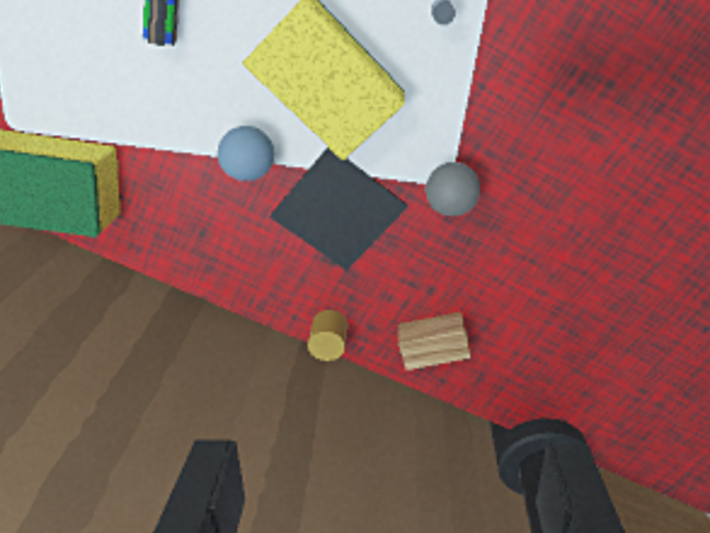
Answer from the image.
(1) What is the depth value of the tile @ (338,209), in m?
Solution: 0.437
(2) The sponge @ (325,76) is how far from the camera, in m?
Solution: 0.354
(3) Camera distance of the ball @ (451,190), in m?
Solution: 0.383
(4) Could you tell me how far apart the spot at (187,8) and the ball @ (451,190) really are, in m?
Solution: 0.217
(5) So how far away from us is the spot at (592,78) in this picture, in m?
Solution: 0.370
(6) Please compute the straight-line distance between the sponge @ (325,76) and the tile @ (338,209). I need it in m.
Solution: 0.114
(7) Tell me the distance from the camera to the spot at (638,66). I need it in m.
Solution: 0.363
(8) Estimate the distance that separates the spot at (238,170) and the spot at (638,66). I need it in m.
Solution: 0.286
